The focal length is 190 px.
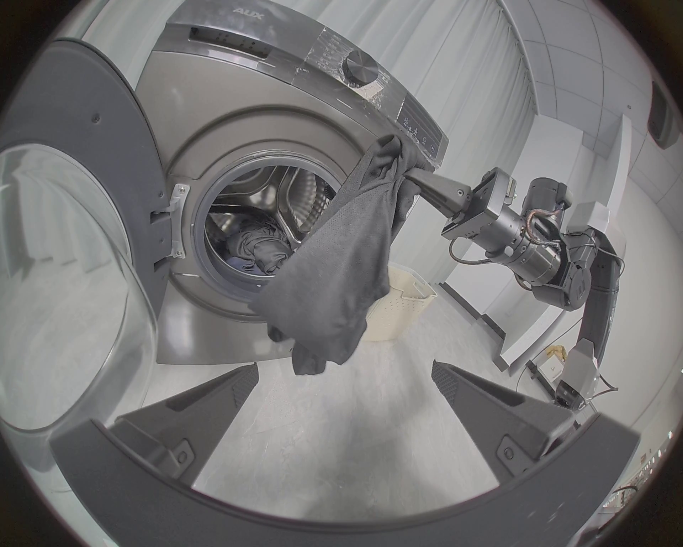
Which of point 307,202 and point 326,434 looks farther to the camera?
point 307,202

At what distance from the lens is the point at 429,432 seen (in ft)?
1.901

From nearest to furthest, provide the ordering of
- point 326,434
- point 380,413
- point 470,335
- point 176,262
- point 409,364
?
point 176,262, point 326,434, point 380,413, point 409,364, point 470,335

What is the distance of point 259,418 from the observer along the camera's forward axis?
423mm

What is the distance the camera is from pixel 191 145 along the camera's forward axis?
183 mm

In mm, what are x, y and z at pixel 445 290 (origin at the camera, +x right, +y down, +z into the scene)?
(1457, 247, 2351)

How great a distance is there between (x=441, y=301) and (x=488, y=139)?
1656 millimetres

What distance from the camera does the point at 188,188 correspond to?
0.216 meters

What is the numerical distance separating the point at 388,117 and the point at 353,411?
0.834 metres

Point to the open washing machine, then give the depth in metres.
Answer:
(234, 121), 0.193 metres

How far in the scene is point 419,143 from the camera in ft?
1.056

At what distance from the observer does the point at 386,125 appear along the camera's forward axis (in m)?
0.277

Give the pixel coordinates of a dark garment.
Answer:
(334, 270)

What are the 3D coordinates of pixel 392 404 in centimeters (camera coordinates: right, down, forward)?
(21.2, 54.5, 64.9)

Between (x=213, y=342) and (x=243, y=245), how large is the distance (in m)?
0.279

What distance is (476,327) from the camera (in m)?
1.826

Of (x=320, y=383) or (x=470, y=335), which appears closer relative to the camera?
(x=320, y=383)

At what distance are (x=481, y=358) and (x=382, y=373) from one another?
3.924ft

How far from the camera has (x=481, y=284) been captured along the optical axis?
200.9cm
